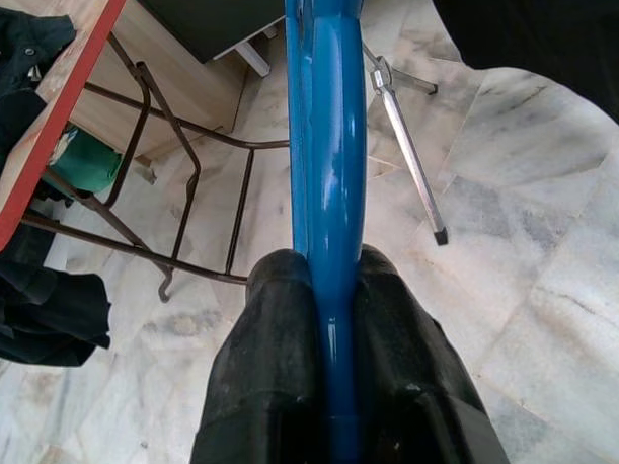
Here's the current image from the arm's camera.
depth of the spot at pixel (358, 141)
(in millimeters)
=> Maybe 75 millimeters.
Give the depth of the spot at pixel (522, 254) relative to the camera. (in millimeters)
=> 796 millimeters or so.
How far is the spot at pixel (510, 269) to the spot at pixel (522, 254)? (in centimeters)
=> About 3.8 centimeters apart.
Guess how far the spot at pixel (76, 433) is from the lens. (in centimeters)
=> About 140.5 centimeters.
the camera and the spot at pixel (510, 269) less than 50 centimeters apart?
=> No.
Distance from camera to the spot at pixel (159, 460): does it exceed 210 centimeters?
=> No.
